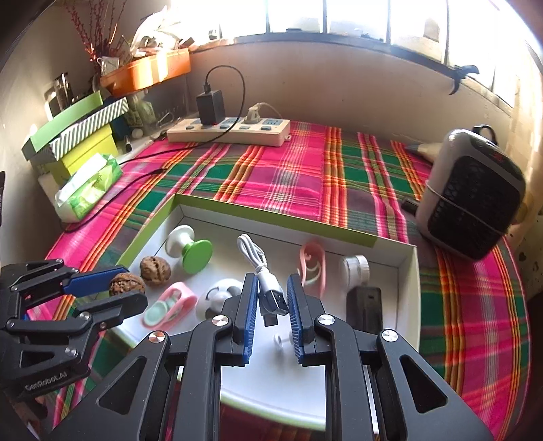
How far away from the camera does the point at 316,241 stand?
179 mm

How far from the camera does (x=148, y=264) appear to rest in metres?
0.152

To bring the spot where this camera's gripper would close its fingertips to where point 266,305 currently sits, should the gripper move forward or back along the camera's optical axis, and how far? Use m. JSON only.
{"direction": "back", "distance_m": 0.020}

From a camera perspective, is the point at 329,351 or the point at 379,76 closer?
the point at 329,351

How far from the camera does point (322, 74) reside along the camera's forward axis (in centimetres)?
36.2

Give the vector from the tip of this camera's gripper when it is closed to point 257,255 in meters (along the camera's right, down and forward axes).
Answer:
(-0.009, -0.018, 0.008)

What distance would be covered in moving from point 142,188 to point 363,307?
0.324 m

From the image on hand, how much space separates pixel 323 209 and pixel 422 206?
0.376 feet

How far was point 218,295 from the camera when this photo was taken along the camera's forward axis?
0.455ft

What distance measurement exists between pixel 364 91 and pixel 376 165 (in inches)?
7.95

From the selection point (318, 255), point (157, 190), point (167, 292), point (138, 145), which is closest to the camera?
point (167, 292)

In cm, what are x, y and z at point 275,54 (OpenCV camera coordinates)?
(1.4, -40.4, 36.2)

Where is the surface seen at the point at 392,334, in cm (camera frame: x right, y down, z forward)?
(4.8, 4.2, 6.3)

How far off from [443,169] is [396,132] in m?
0.310

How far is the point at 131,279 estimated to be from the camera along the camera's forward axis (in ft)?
0.394

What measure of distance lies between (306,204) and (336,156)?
136 mm

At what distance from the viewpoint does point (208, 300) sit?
5.42 inches

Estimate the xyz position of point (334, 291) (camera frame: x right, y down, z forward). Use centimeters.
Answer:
(5.4, 5.3, 16.2)

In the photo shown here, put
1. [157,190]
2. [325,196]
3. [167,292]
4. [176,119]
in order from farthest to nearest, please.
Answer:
[176,119], [157,190], [325,196], [167,292]

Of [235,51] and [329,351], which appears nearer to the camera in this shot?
[329,351]

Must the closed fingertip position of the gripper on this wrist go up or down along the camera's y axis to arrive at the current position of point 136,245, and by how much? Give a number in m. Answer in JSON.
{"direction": "up", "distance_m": 0.020}

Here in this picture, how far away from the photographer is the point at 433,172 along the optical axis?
15.8 centimetres

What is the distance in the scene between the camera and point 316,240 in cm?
17.9

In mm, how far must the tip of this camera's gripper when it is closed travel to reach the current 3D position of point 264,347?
52

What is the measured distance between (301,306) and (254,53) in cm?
54.1

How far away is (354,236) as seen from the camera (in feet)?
0.531

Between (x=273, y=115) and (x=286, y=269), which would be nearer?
(x=286, y=269)
